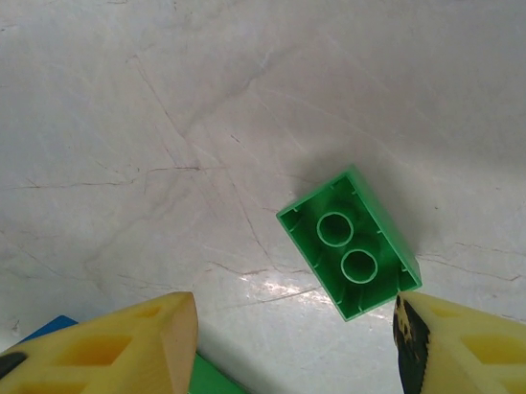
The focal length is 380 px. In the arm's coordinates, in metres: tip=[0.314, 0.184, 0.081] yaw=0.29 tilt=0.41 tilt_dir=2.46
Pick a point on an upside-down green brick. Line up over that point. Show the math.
Upside-down green brick: at (351, 243)
Going straight down, the gripper lands at: (326, 247)
Error right in the image ≈ 0.009 m
Error up in the image ≈ 0.003 m
Image right, in the arm's axes = (cos(yaw), sin(yaw)) = (cos(0.29), sin(0.29)) = (0.958, 0.286)
Image up, in the arm's axes = (-sin(yaw), cos(yaw)) = (-0.286, 0.958)
Move = error right · image right + error up · image up = 0.009 · (0.958, 0.286) + 0.003 · (-0.286, 0.958) = (0.008, 0.005) m
Target = tip + move = (0.314, 0.184) + (0.008, 0.005) = (0.322, 0.189) m
Length of the move = √(0.008² + 0.005²) = 0.009 m
Lined up before the move (within 0.02 m)? 0.009 < 0.02, so yes
